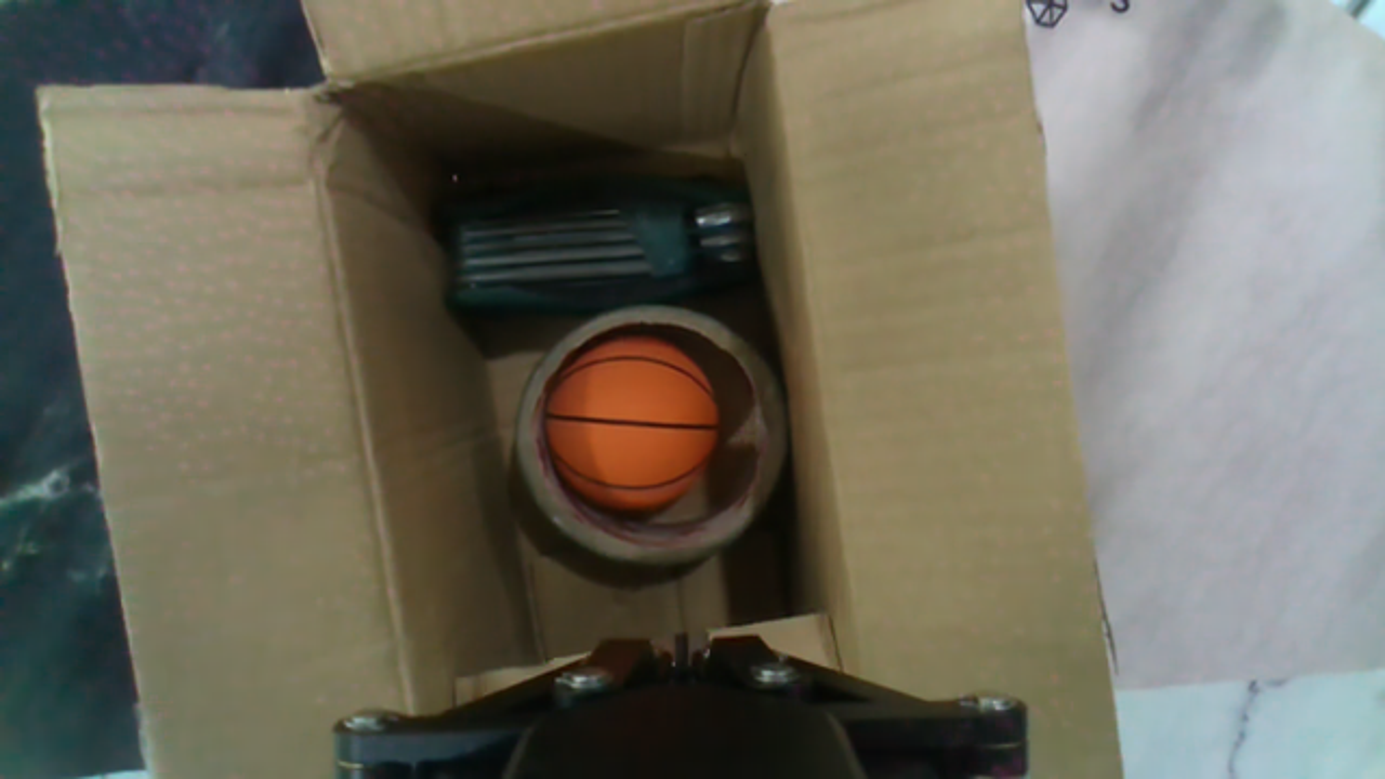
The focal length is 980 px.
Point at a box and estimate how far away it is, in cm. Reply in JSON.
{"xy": [338, 583], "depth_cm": 22.8}
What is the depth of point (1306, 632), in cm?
38.5
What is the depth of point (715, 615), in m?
0.372
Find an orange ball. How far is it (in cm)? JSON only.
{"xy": [632, 414], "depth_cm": 31.7}
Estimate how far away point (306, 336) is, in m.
0.227
